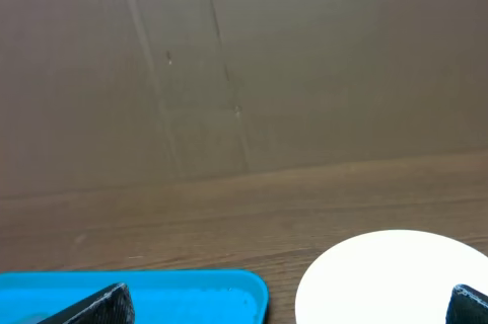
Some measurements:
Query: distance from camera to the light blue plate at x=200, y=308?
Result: approx. 34.1 centimetres
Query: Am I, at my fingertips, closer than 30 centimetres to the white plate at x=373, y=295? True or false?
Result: true
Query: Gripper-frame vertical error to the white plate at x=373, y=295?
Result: down: 16.0 centimetres
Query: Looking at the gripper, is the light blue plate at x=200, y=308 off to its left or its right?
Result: left
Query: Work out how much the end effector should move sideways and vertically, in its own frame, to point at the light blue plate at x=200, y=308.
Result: left: 9.3 centimetres and down: 19.1 centimetres
